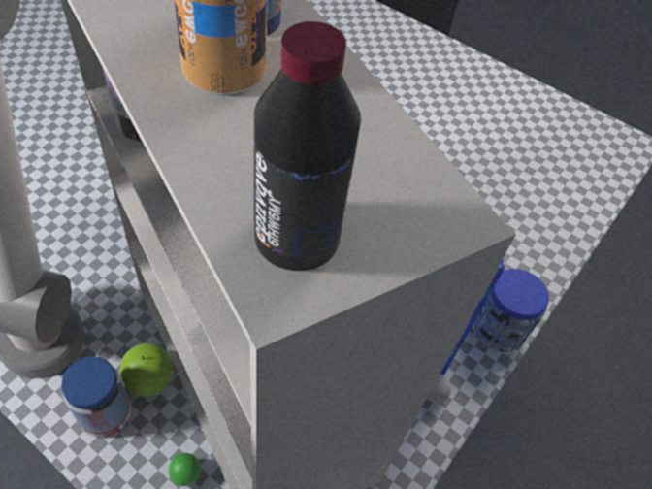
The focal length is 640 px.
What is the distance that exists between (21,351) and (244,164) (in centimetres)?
63.3

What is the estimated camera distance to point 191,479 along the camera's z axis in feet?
2.717

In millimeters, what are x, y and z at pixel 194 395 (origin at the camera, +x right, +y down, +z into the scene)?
(-190, 219, 919)

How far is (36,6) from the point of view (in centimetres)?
143.6

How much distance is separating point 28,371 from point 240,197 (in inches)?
24.86

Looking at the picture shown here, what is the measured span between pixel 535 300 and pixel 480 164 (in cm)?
38.9

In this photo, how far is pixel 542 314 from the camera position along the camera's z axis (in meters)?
0.953

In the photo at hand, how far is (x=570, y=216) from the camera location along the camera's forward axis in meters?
1.195

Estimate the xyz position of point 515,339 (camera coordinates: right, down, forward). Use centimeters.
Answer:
(28.3, 14.2, 97.8)

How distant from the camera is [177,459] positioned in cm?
83.3

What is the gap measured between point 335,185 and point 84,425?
656mm

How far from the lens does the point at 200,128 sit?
0.464 meters

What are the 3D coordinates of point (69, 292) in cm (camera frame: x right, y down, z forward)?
(-36.4, 6.8, 89.0)

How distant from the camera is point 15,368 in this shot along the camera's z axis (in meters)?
0.893

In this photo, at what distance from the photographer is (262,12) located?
1.471 ft

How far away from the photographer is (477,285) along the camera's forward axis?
1.541 feet

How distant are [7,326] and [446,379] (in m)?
0.612
